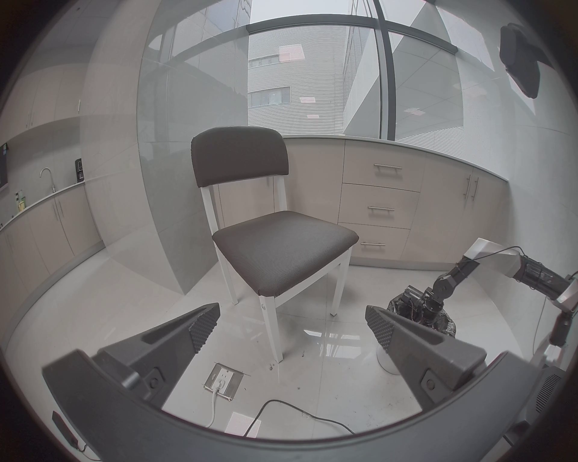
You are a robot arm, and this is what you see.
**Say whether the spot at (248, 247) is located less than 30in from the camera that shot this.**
Yes.

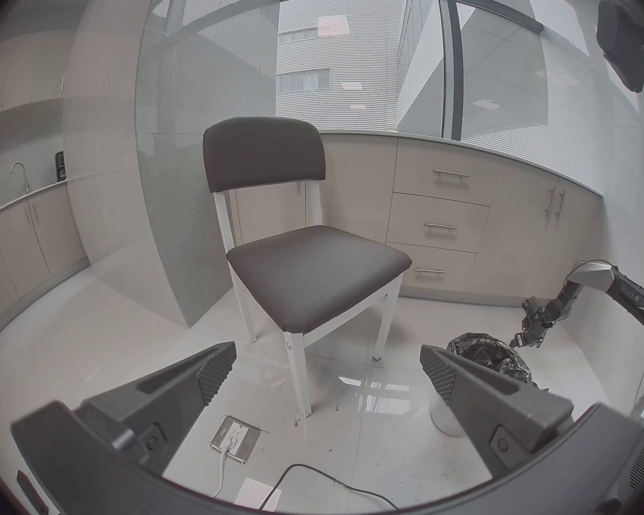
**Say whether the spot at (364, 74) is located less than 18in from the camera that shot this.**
No.

